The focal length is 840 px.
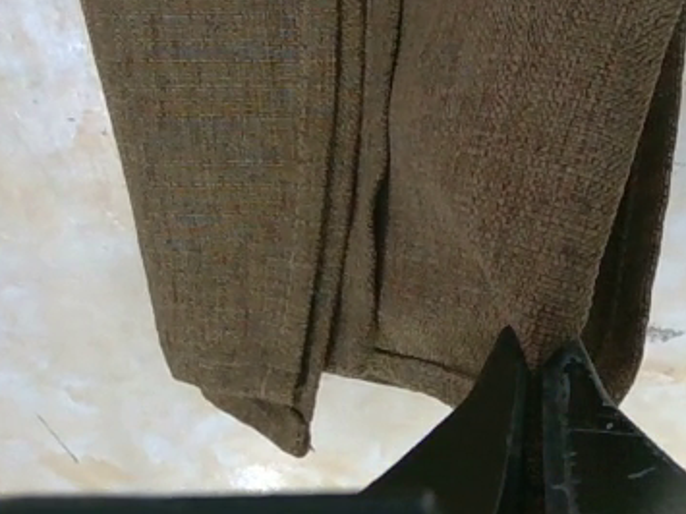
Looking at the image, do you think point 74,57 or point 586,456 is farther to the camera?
point 74,57

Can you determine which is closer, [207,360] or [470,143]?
[470,143]

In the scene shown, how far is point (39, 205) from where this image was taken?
0.839 ft

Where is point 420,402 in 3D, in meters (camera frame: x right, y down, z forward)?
(0.025, 0.046, 0.264)

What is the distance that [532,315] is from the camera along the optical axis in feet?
0.413

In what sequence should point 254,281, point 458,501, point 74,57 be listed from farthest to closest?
point 74,57, point 254,281, point 458,501

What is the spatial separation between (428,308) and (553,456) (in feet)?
0.278

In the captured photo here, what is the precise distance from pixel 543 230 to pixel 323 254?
0.083 m

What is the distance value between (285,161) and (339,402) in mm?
102

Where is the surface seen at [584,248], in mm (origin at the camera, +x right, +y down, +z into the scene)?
(36, -1, 121)

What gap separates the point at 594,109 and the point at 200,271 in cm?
11.5

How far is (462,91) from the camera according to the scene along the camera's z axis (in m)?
0.128

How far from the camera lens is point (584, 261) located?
0.400 ft

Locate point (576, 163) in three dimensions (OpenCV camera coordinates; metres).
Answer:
(0.034, -0.014, 0.117)

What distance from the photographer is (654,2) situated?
0.111 meters

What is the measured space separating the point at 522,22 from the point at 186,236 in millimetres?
109

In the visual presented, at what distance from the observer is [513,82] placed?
119mm

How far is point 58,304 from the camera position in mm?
269

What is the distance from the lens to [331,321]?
0.204 meters

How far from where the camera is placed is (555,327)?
127 mm

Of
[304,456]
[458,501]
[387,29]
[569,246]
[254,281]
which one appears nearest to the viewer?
[458,501]

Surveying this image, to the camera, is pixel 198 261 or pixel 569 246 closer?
pixel 569 246

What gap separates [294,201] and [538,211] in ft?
0.275
